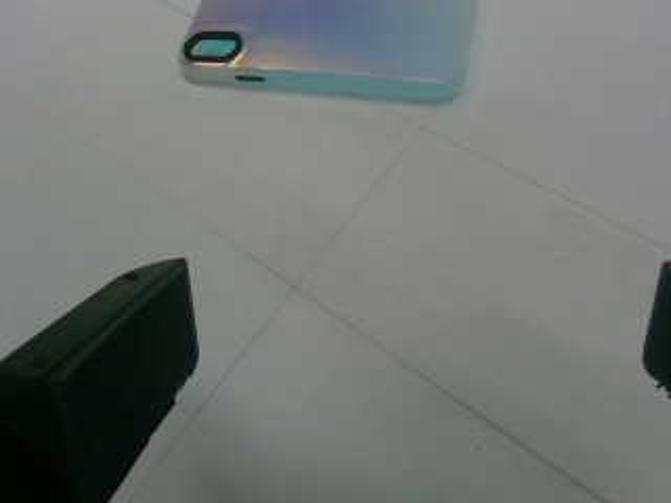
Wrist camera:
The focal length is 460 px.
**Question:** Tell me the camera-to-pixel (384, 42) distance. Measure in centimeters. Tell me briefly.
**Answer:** 22.3 centimetres, roughly.

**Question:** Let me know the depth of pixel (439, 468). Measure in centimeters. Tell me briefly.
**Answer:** 15.3 centimetres from the camera.

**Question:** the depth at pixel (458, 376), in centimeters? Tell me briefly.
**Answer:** The camera is 16.3 centimetres from pixel (458, 376).

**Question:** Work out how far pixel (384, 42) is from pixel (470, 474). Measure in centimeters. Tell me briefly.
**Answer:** Roughly 19.4 centimetres.

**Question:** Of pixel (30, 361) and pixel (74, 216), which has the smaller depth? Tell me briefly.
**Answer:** Going with pixel (30, 361).

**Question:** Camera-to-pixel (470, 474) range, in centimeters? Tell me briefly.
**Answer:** It's roughly 15.0 centimetres from the lens.

